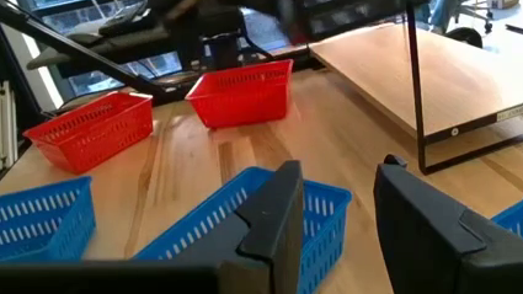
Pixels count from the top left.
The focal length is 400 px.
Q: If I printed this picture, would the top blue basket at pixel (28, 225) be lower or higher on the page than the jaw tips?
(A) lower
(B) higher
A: (A)
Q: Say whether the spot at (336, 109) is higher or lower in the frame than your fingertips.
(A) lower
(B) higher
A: (B)
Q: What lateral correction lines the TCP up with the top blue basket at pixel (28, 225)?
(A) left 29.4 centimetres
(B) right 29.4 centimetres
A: (A)
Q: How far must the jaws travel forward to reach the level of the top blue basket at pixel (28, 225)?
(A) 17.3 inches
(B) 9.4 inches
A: (B)
